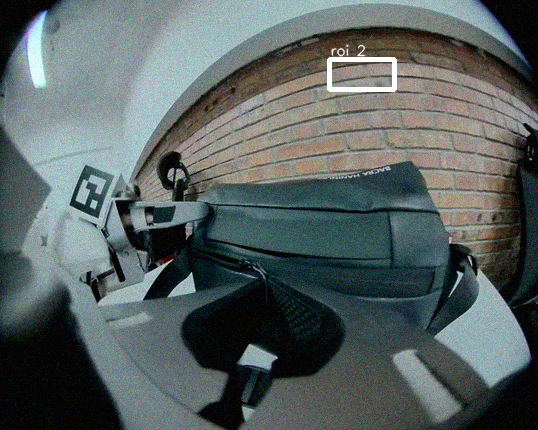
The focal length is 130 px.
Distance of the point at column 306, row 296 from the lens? 7.7 centimeters
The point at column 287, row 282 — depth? 9.6 centimeters
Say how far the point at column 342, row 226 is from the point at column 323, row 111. 41.7 centimeters
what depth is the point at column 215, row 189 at 21.0 centimeters
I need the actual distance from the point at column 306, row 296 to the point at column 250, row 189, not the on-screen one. 13.6 centimeters
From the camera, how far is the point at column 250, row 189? 16.8 centimeters
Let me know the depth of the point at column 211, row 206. 18.5 centimeters
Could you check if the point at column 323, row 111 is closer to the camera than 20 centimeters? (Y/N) N
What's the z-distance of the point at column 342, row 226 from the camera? 9.2 centimeters
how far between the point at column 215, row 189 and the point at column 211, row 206 4.1 centimeters
